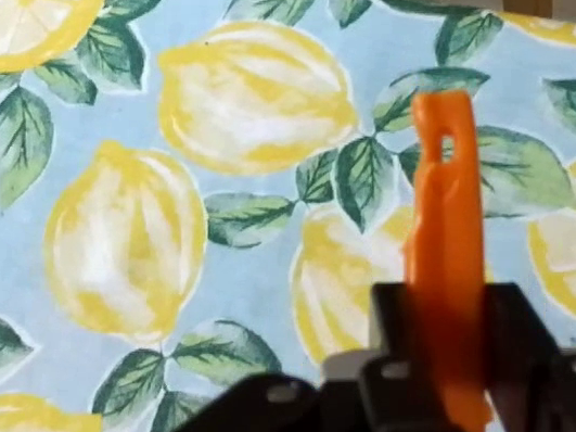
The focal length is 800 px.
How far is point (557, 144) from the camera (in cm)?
27.9
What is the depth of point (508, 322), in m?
0.15
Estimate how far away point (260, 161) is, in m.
0.31
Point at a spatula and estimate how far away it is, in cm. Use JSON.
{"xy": [449, 223], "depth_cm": 16.5}
